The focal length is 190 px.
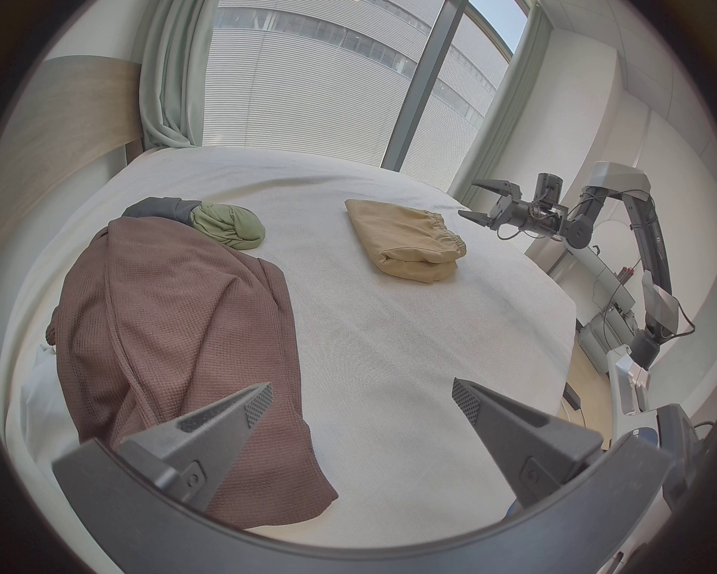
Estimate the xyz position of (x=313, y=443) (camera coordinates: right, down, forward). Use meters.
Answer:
(-0.039, 0.135, 0.137)

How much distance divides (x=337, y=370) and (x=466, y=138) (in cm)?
208.6

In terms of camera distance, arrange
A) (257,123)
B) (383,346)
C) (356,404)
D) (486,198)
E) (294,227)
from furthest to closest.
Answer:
(486,198) → (257,123) → (294,227) → (383,346) → (356,404)

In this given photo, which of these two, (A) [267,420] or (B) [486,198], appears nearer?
(A) [267,420]

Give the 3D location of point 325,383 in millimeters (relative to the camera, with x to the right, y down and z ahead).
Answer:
(-33, 96, 181)

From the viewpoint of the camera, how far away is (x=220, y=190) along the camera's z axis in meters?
0.372

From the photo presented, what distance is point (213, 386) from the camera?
121 millimetres

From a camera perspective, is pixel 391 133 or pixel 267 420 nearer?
pixel 267 420

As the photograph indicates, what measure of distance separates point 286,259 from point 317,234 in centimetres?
9.8

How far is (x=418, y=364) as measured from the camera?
0.227 metres

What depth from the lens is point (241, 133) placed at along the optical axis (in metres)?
0.807

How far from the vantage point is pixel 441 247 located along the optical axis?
14.90 inches

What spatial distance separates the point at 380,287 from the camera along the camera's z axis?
30.8 cm

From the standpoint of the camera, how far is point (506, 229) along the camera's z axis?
157.6 centimetres

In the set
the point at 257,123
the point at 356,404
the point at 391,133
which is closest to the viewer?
the point at 356,404

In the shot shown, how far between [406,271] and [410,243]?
2.22 inches

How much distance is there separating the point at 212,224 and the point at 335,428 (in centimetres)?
31.5

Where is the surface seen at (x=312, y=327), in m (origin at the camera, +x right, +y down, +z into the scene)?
(-0.055, 0.047, 0.223)

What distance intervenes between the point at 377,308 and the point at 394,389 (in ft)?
0.378

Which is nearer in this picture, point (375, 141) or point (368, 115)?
point (368, 115)

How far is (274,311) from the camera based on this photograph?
0.202 metres

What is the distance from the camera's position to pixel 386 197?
66.5 cm

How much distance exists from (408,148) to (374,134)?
0.901 feet
